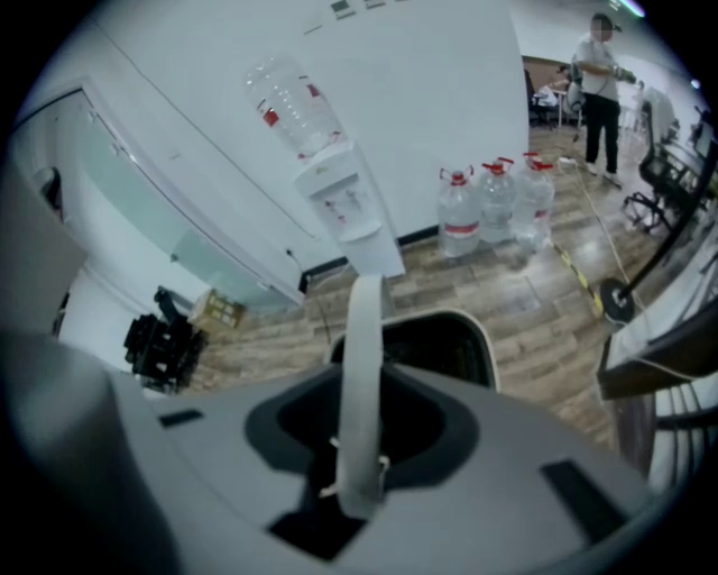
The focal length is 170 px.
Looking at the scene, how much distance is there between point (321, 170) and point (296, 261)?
2.945ft

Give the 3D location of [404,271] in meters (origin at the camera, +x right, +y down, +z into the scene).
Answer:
(0.279, -0.094, 1.074)

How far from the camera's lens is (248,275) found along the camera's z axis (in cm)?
104.6

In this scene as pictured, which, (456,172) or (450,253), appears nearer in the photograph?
(456,172)

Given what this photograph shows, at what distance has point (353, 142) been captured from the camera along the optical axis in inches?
22.21

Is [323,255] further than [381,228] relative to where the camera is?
Yes

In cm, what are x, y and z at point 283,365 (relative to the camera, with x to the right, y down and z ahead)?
(-57.2, 58.6, 111.2)

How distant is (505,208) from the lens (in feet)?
2.291

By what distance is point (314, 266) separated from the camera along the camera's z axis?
55.15 inches

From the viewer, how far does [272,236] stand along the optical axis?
44.25 inches

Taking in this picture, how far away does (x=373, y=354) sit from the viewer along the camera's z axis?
100 millimetres

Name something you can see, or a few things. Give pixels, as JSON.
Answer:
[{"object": "container", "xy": [486, 353]}]

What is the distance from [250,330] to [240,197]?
124.8 cm

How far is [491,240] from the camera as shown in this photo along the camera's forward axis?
2.948 feet

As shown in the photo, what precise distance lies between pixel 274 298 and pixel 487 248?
5.260ft

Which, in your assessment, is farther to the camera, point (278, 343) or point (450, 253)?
point (278, 343)

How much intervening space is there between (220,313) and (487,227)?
8.234 ft

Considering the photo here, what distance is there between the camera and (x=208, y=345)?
1.797m
